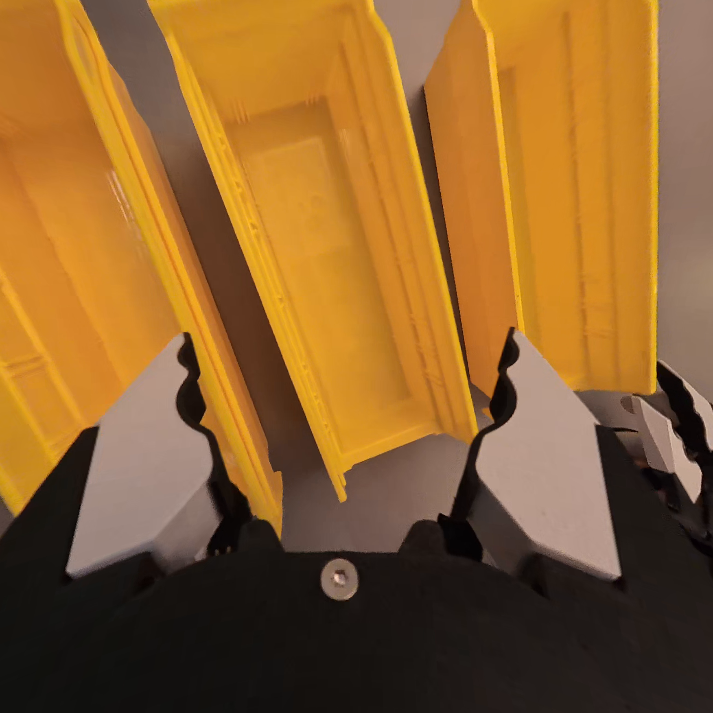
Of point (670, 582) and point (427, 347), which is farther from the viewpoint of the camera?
point (427, 347)

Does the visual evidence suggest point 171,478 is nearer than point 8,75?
Yes

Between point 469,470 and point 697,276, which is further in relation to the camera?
point 697,276

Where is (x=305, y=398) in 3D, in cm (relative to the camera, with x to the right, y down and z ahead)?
(-3.1, 2.5, 19.7)

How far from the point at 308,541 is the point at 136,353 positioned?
0.246 m

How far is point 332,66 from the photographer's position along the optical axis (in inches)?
8.50

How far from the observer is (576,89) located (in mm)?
233

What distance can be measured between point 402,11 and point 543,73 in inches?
4.62

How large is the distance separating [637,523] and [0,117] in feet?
1.061

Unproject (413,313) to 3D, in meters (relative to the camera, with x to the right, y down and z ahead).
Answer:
(0.042, -0.033, 0.248)

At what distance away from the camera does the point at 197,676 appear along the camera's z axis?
0.042 meters

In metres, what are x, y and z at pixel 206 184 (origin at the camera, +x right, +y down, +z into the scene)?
(-0.115, -0.132, 0.247)

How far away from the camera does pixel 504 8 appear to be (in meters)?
0.199

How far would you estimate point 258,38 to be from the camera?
0.569 ft

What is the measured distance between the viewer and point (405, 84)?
0.853 ft

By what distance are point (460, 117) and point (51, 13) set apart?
0.707 ft

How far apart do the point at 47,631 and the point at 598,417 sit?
1.515 ft

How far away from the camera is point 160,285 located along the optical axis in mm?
241

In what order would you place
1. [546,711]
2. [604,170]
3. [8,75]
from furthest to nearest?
1. [604,170]
2. [8,75]
3. [546,711]

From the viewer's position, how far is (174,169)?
24.0 centimetres

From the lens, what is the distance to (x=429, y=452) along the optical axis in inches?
13.65

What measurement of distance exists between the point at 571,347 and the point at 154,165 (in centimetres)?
35.5

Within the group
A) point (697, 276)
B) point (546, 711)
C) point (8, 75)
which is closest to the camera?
point (546, 711)
